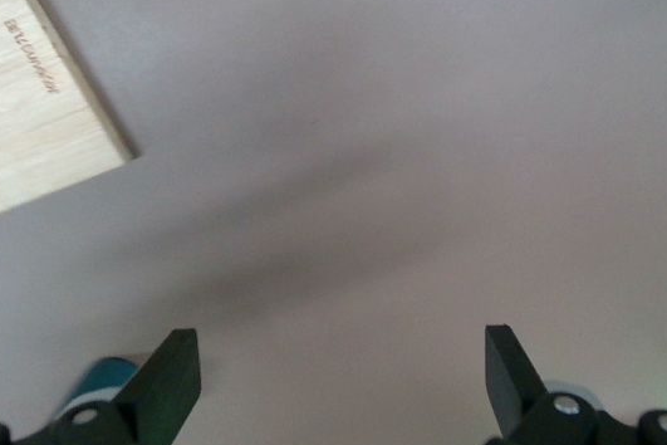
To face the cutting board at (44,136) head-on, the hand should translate 12.0 in left and 1.6 in up.
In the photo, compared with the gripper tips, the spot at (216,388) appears lower.
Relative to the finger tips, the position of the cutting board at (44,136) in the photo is higher.
